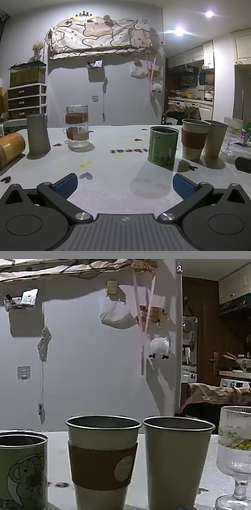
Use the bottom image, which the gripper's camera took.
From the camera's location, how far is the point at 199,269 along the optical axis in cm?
315.9

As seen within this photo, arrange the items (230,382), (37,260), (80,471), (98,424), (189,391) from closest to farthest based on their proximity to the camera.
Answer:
(80,471) < (98,424) < (37,260) < (189,391) < (230,382)

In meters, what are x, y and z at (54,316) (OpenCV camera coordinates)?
(-0.295, -0.292, 1.321)

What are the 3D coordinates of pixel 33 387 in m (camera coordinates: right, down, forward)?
(-0.393, 0.009, 1.329)

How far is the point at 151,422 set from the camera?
37.6 cm

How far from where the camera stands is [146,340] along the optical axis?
53.37 inches

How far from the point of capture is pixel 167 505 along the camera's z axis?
33.5 cm

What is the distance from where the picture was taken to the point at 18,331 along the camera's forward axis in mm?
1306

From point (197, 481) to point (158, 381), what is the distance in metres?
1.053

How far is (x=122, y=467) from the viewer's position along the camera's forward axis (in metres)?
0.320

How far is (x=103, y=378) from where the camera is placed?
1358 millimetres

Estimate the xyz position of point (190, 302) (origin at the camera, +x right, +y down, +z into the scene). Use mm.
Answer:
(737, -922, 3481)

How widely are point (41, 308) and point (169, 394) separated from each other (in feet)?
2.163

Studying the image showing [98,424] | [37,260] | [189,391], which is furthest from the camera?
[189,391]

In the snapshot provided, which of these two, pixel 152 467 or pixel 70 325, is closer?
pixel 152 467

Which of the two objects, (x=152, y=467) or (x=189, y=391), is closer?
(x=152, y=467)

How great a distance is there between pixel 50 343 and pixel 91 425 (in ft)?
3.327

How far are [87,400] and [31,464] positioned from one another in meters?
1.045

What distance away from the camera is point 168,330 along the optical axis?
4.490 feet

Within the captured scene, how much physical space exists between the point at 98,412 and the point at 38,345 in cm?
38.4

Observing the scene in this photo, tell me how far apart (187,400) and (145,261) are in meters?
0.624

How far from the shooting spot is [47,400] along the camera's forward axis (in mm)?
1338
